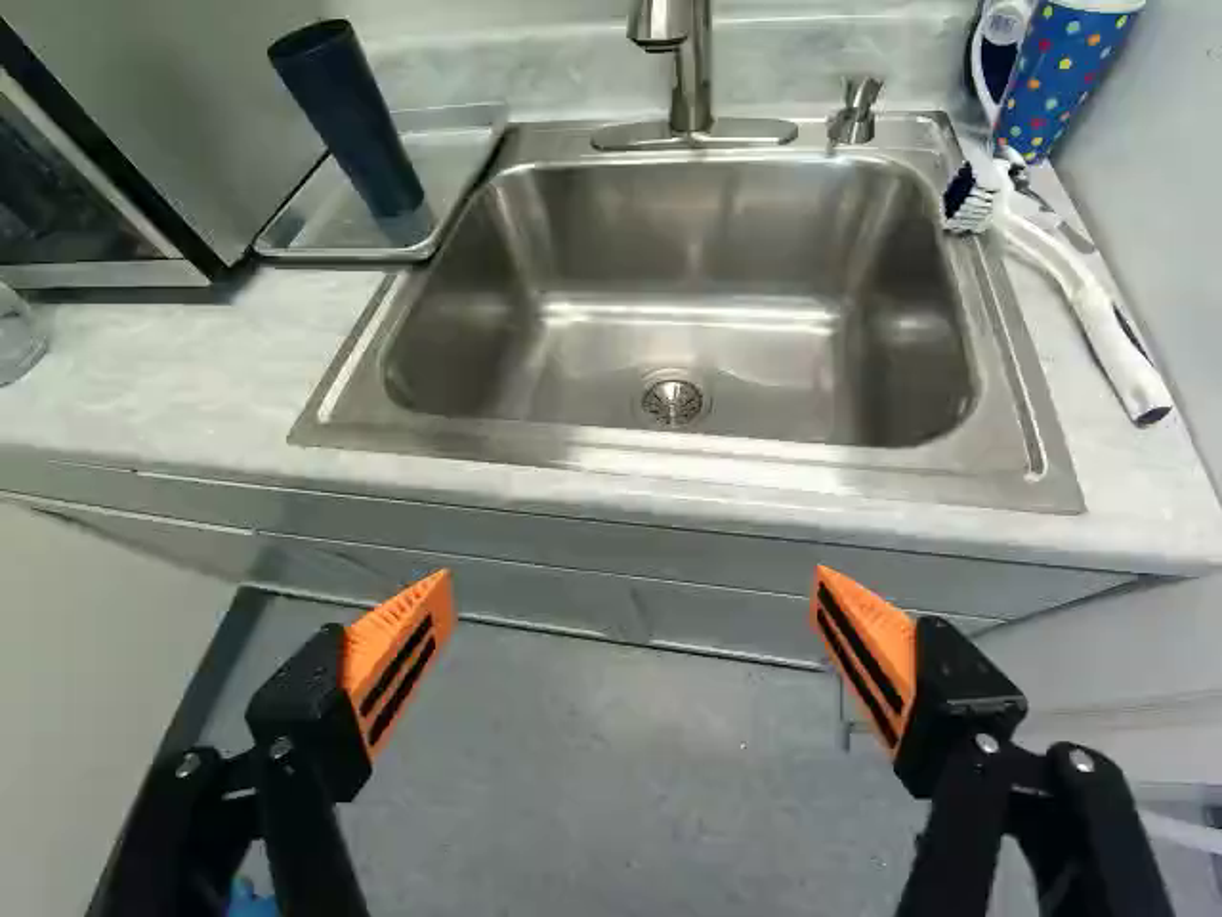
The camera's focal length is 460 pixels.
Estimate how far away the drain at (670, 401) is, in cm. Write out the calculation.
True size ~ 8.1 cm
Edge pixels: (646, 393), (699, 411)
Size in the image = sqrt((699 - 646)**2 + (411 - 393)**2) = 56 px
Depth = focal length * true size / size in the image = 460 * 8.1 / 56 = 66.5 cm
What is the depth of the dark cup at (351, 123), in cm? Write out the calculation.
True size ~ 7.4 cm
Edge pixels: (324, 138), (387, 106)
Size in the image = sqrt((387 - 324)**2 + (138 - 106)**2) = 71 px
Depth = focal length * true size / size in the image = 460 * 7.4 / 71 = 47.9 cm
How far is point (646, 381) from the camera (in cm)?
67.7
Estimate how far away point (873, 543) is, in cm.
33.5
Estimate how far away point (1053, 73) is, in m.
0.409
